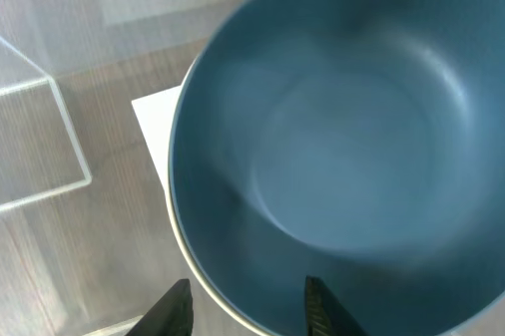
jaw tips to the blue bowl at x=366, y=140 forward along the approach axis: 14 centimetres
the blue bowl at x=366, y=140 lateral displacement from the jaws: 8 centimetres right
